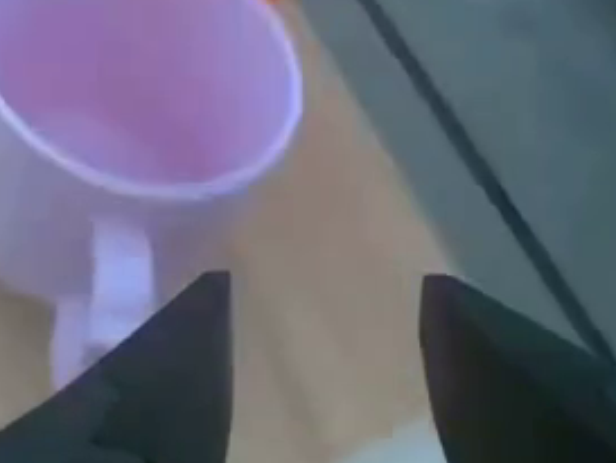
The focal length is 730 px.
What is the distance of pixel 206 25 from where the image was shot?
8.37 inches

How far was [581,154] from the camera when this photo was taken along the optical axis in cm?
205.7

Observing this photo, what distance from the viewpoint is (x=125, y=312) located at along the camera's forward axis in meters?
0.16

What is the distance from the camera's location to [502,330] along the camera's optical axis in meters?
0.09

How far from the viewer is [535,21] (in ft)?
7.48

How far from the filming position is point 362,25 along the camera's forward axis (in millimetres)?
1887

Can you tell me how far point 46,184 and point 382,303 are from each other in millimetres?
157

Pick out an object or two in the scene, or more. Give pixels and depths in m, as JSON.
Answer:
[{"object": "lilac mug", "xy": [118, 105], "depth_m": 0.232}]

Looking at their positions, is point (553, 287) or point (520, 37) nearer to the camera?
point (553, 287)

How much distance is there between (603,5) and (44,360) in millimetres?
2666

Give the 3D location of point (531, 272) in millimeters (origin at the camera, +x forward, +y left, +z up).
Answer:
(1756, -516, -92)

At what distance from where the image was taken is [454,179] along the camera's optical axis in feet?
5.84

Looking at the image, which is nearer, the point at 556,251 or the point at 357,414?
the point at 357,414

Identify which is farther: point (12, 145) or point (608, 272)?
point (608, 272)

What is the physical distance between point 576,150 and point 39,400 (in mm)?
2035

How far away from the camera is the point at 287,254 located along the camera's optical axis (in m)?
0.28

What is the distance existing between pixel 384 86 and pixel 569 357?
178.0cm

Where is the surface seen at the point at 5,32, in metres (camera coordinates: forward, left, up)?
(0.188, 0.082, 0.054)
